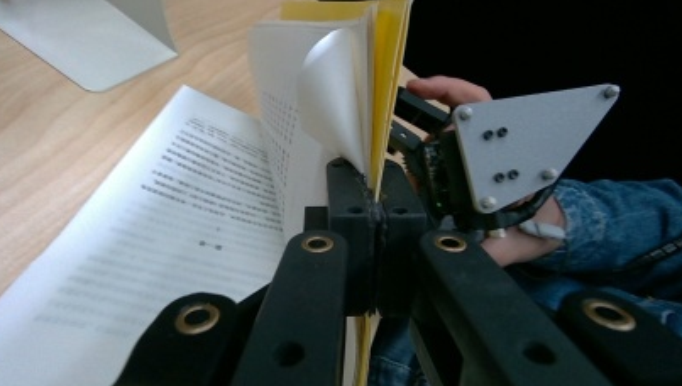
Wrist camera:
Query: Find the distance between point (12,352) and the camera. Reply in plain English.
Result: The depth of point (12,352) is 6.0 inches.
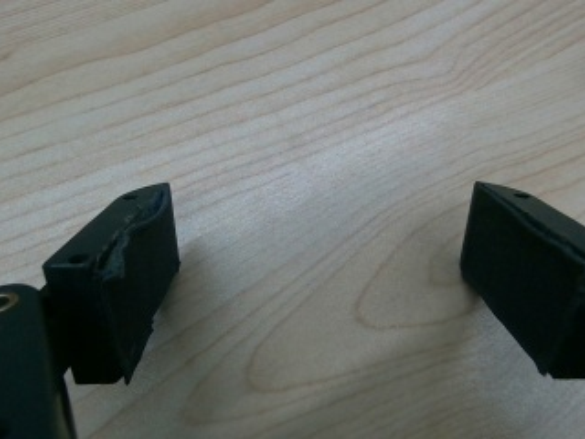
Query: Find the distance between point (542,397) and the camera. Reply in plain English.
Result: The depth of point (542,397) is 3.6 inches.
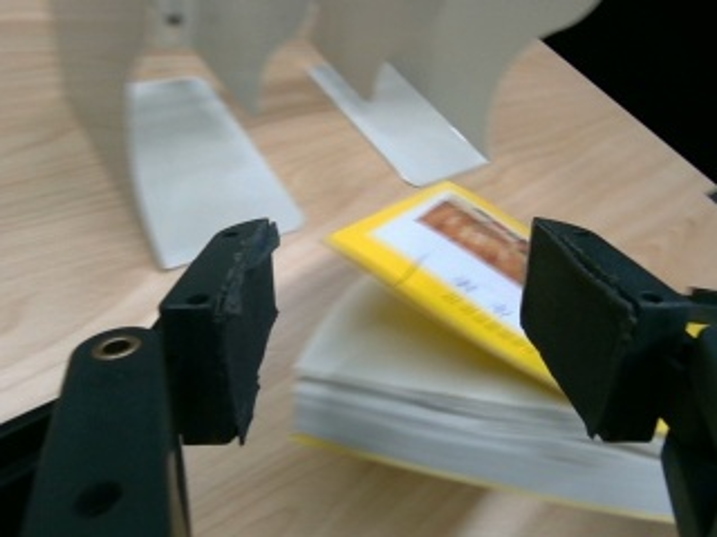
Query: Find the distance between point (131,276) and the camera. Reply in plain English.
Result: The depth of point (131,276) is 8.9 inches.
